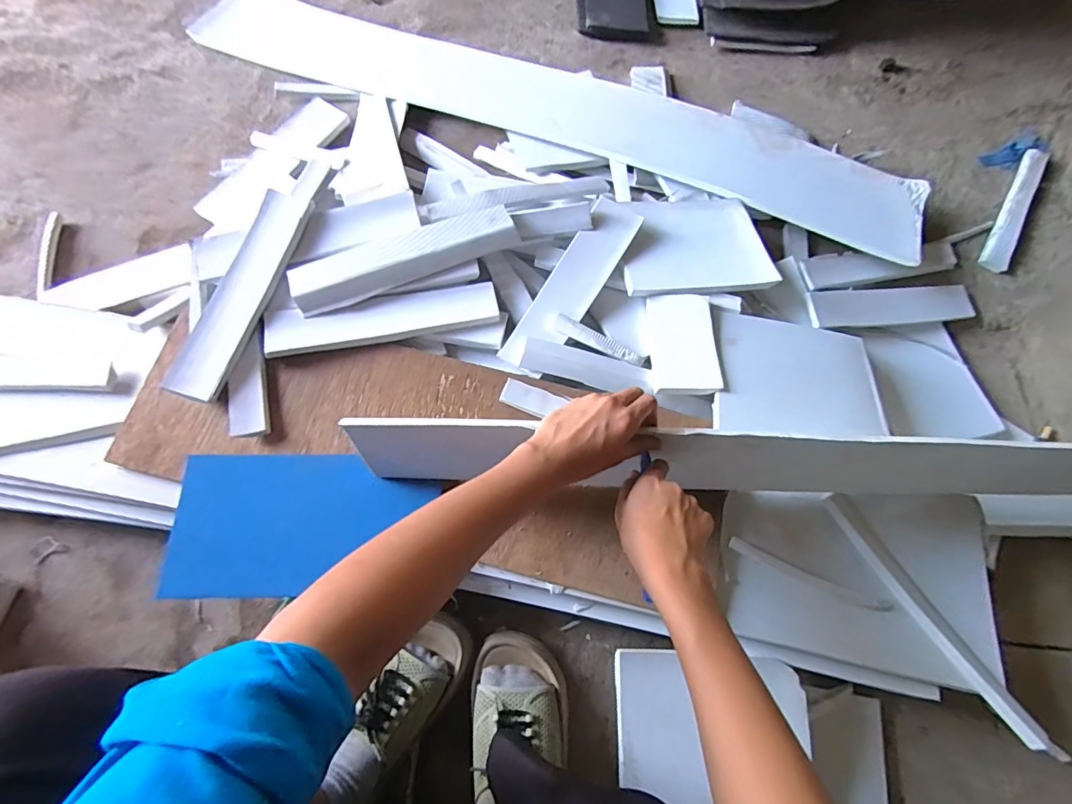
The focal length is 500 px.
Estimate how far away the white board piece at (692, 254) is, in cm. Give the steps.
Endpoints: (623, 269), (775, 265)
Physical size: about 21.7 cm
Size in pixels = sqrt((775 - 623)^2 + (269 - 265)^2) = 152 px
Distance = focal length * physical size / size in pixels = 500 * 21.7 / 152 = 71.4 cm
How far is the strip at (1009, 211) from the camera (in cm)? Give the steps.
Endpoints: (1040, 149), (990, 271)
Physical size: about 22.0 cm
Size in pixels = sqrt((1040 - 990)^2 + (271 - 149)^2) = 132 px
Distance = focal length * physical size / size in pixels = 500 * 22.0 / 132 = 83.3 cm
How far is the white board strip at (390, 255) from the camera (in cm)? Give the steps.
Endpoints: (292, 296), (513, 221)
Physical size: about 30.5 cm
Size in pixels = sqrt((513 - 292)^2 + (296 - 221)^2) = 233 px
Distance = focal length * physical size / size in pixels = 500 * 30.5 / 233 = 65.5 cm
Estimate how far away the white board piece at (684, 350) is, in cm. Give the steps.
Endpoints: (683, 294), (683, 394)
Physical size: about 12.8 cm
Size in pixels = 394 - 294 = 100 px
Distance = focal length * physical size / size in pixels = 500 * 12.8 / 100 = 64.0 cm
